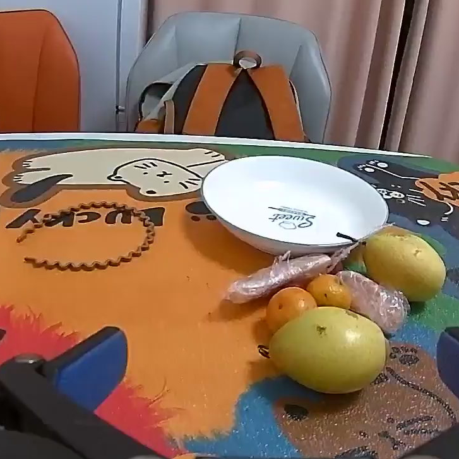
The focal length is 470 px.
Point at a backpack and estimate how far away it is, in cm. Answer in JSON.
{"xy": [242, 98], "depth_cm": 98.6}
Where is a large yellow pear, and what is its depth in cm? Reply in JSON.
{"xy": [329, 349], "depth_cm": 30.5}
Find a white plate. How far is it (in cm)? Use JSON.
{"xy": [280, 204], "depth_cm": 56.5}
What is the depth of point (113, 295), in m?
0.39
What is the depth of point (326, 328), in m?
0.31
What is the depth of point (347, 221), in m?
0.54
